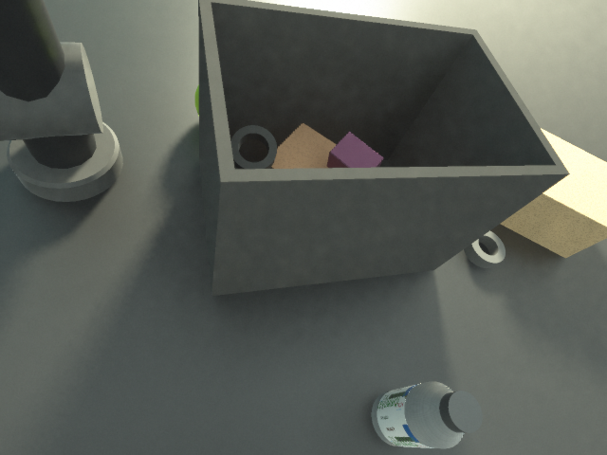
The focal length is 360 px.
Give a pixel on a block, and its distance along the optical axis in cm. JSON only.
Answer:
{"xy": [353, 154], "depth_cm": 38.4}

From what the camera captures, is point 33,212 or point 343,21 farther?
point 33,212

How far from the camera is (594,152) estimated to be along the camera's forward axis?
0.743m

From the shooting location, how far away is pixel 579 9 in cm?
110.2

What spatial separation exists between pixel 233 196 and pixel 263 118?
23.3 cm

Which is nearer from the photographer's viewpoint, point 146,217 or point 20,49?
point 20,49

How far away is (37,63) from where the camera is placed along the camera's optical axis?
0.295m

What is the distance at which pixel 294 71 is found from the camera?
39.6 cm

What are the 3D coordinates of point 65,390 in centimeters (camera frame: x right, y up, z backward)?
(-22.1, -15.1, -33.8)

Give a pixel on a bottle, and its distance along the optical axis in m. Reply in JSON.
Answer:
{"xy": [425, 416], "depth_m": 0.307}

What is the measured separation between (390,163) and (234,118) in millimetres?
261

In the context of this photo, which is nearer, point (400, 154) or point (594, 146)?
point (400, 154)

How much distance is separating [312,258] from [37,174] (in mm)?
313

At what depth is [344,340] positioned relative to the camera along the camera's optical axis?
0.425m

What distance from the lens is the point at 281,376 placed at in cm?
38.9

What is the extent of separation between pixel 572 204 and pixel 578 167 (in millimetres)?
87

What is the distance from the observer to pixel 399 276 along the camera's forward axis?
0.486 m

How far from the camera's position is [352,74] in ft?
1.363

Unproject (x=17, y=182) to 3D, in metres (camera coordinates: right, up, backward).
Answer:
(-0.332, 0.052, -0.423)
